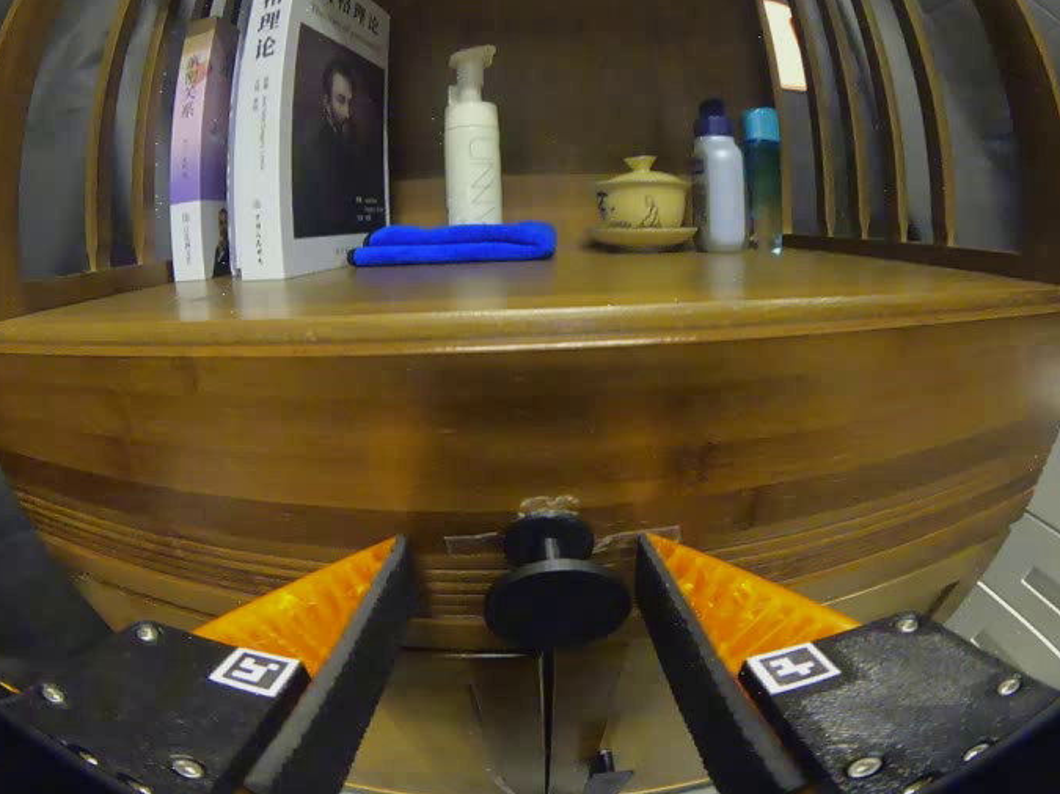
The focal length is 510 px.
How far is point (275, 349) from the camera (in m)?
0.13
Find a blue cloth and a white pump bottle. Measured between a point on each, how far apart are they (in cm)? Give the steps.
Blue cloth: pixel (525, 239), depth ≈ 34.3 cm
White pump bottle: pixel (468, 113), depth ≈ 37.2 cm
Difference in the image plane ≈ 13.2 cm
Depth difference = 37.2 − 34.3 = 2.9 cm
Total distance = √(difference in the image plane² + depth difference²) = √(13.2² + 2.9²) = 13.5 cm
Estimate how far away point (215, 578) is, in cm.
14.4
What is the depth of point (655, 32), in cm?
45.5
